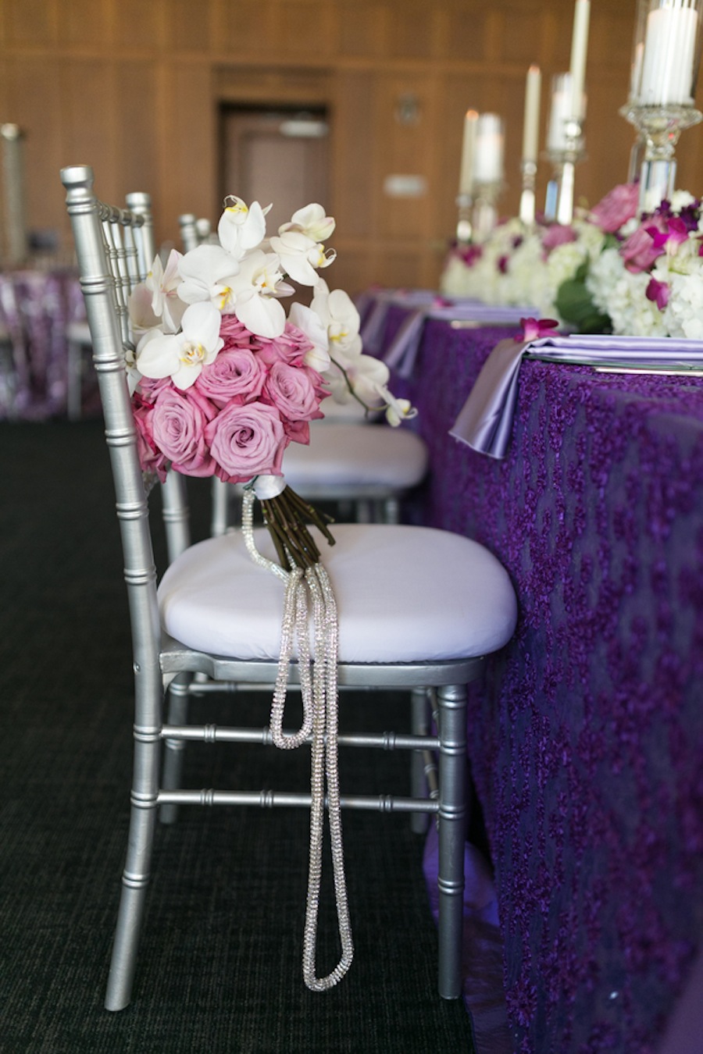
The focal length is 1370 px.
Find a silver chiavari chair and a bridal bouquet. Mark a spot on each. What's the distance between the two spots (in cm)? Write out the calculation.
Silver chiavari chair: pixel (377, 596), depth: about 150.3 cm
Bridal bouquet: pixel (244, 352), depth: about 146.8 cm
Difference in the image plane: about 30.0 cm
Depth difference = 150.3 - 146.8 = 3.5 cm
Distance = sqrt(difference in the image plane^2 + depth difference^2) = sqrt(30.0^2 + 3.5^2) = 30.2 cm
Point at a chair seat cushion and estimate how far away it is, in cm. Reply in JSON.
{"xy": [368, 590], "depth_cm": 151.6}
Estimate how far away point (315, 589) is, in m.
1.50
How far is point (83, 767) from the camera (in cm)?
207.9
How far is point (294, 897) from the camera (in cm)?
178.8
